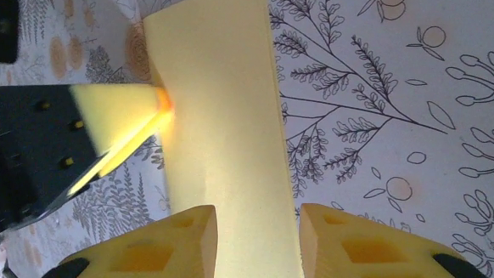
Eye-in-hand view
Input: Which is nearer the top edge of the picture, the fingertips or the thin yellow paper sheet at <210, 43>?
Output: the thin yellow paper sheet at <210, 43>
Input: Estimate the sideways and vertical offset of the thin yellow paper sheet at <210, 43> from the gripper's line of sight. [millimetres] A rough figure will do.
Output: 24 to the left, then 22 up
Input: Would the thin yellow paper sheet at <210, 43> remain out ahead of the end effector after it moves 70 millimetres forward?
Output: yes
